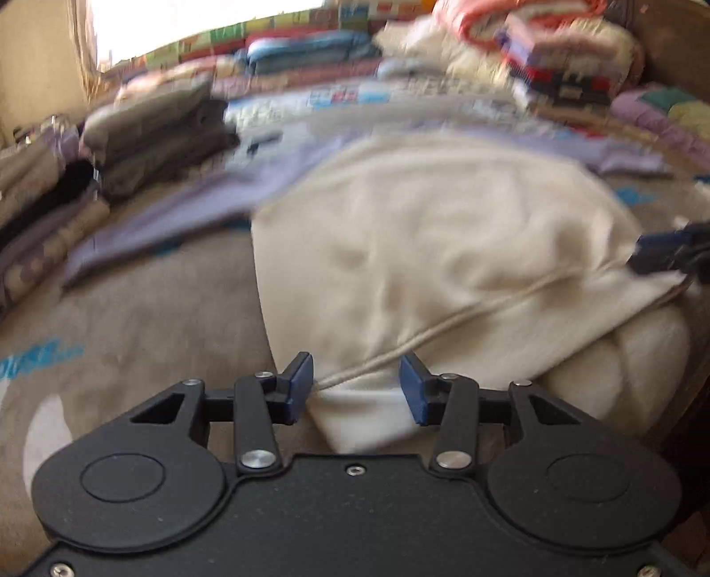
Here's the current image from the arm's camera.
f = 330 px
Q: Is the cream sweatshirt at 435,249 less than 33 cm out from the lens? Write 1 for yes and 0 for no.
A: 1
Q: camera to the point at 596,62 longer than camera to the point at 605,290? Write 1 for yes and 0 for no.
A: 1
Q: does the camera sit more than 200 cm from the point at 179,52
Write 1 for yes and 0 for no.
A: 0
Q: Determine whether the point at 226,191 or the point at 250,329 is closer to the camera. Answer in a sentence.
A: Between the point at 226,191 and the point at 250,329, the one that comes first in depth is the point at 250,329.
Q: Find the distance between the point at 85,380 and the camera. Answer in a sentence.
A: The distance between the lens and the point at 85,380 is 15.7 cm.
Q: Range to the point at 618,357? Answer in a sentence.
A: The camera is separated from the point at 618,357 by 14.3 cm.
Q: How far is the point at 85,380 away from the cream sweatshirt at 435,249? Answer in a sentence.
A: The Euclidean distance from the point at 85,380 to the cream sweatshirt at 435,249 measures 26.0 cm.
